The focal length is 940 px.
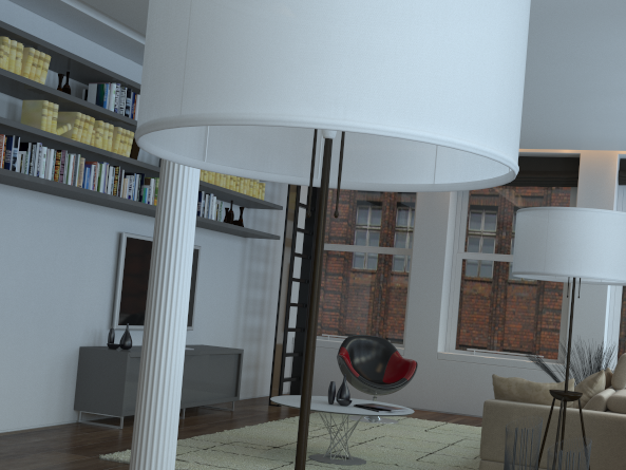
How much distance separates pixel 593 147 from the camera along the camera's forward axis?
981 cm

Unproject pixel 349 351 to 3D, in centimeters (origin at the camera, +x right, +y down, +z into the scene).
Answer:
(37, 116, 934)

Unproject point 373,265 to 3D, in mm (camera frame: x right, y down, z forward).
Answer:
(733, 374, 11368)

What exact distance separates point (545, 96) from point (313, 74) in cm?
679

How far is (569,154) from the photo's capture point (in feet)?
34.0

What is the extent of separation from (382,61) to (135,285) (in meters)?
6.86

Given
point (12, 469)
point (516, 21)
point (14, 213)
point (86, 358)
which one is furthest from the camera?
point (86, 358)

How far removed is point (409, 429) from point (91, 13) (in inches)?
180

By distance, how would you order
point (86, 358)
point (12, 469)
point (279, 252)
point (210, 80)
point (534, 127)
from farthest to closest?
point (279, 252) → point (534, 127) → point (86, 358) → point (12, 469) → point (210, 80)

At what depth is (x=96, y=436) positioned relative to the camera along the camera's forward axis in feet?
22.4

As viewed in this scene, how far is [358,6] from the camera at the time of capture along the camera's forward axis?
4.61ft

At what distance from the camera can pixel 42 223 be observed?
22.9 feet

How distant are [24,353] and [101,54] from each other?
2434 millimetres

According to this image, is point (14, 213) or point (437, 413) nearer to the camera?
point (14, 213)

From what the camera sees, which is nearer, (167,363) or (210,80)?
(210,80)

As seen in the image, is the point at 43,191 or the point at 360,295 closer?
the point at 43,191

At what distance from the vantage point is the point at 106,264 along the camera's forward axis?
773 centimetres

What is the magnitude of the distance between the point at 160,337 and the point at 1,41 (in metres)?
3.01

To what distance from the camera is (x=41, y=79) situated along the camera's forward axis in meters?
6.33

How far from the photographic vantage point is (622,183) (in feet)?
33.7

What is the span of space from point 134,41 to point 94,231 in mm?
1533

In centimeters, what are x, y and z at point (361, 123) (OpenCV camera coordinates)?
(7, -17, 139)

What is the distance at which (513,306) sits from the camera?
10.7 meters
